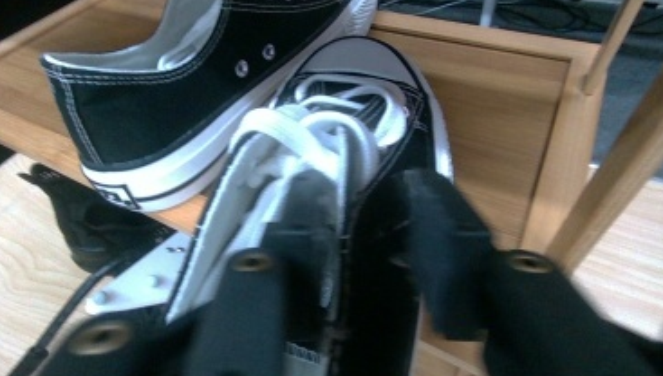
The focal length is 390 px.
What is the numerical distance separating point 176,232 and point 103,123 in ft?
0.40

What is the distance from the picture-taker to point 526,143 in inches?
8.23

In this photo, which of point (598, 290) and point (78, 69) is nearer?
point (78, 69)

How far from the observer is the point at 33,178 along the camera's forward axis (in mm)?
315

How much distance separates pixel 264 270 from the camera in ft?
0.23

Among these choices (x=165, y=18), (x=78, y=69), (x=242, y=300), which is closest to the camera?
(x=242, y=300)

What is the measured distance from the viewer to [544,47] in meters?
0.26

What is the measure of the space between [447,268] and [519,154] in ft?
0.51

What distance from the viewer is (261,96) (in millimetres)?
217

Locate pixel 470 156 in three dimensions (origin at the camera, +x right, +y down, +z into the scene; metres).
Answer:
(0.073, -0.017, 0.208)

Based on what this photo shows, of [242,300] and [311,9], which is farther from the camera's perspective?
[311,9]

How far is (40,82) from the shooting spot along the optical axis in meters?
0.30

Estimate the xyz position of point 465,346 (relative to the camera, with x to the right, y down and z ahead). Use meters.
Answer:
(0.045, 0.053, 0.131)

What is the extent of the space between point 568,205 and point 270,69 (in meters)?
0.16

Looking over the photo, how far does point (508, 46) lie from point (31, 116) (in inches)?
13.10

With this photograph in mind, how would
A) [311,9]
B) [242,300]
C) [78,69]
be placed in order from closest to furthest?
1. [242,300]
2. [78,69]
3. [311,9]

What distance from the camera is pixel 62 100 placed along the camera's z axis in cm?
15.6

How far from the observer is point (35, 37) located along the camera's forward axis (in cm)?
34.7

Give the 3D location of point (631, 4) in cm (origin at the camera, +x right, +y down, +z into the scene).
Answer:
(14.1, -8.6, 18.3)

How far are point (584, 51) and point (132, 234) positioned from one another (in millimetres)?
330

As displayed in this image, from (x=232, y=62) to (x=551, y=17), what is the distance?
1.79 metres

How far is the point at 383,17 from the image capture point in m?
0.30
